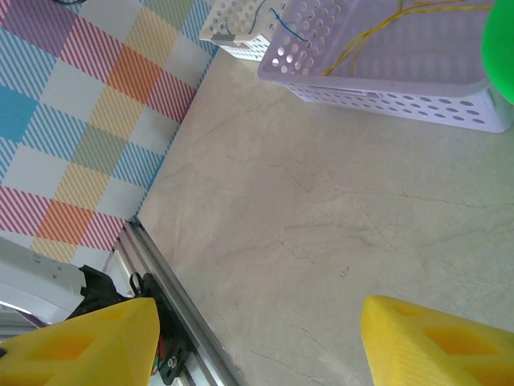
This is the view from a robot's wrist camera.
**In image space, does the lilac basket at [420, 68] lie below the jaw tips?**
no

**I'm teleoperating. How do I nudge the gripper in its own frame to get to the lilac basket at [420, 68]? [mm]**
right 163mm / up 47mm / forward 266mm

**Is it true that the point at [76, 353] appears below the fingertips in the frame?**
yes

